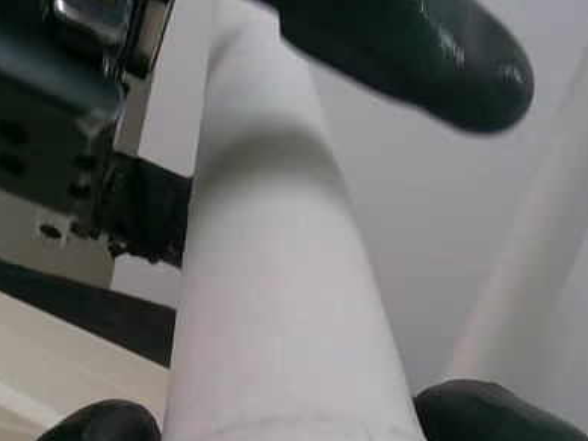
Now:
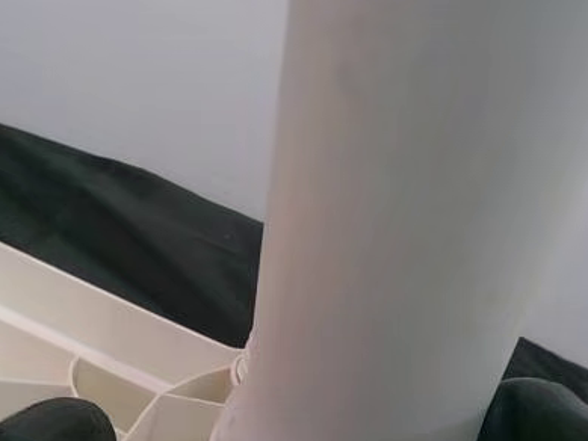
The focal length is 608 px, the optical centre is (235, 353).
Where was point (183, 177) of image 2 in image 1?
hidden
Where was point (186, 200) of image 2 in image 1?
hidden
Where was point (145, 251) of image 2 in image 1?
hidden
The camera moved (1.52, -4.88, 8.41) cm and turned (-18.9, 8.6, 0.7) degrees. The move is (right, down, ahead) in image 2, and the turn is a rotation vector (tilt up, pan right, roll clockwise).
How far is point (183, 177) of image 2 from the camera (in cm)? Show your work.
Same point in image 1: hidden, so can't triangulate
Estimated depth ≈ 49.3 cm
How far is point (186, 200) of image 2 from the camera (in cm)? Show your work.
Same point in image 1: hidden, so can't triangulate
Estimated depth ≈ 48.2 cm
